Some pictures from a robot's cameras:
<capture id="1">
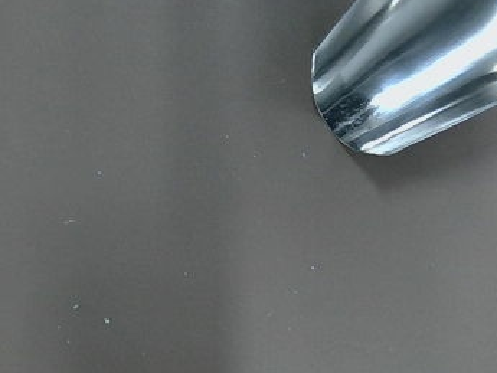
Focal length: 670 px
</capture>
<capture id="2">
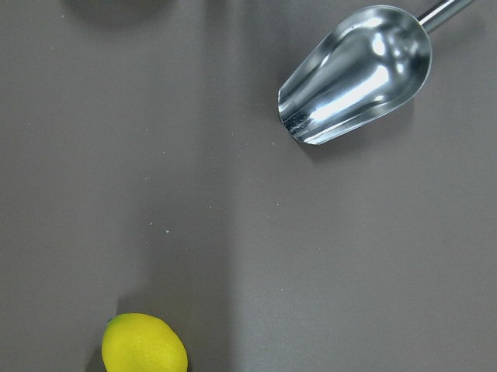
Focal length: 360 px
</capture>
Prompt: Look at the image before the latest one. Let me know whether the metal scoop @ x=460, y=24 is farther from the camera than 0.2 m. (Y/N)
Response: Y

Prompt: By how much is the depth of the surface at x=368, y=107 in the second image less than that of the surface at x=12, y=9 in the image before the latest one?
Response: 0.054 m

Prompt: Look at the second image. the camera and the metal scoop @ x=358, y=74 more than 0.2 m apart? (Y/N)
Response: Y

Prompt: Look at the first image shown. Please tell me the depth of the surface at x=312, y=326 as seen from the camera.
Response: Approximately 0.359 m

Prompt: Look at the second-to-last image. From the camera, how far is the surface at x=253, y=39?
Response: Approximately 0.381 m

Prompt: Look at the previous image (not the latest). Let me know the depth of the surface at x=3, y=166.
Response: Approximately 0.386 m

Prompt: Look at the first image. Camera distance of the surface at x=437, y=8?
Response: Approximately 0.348 m

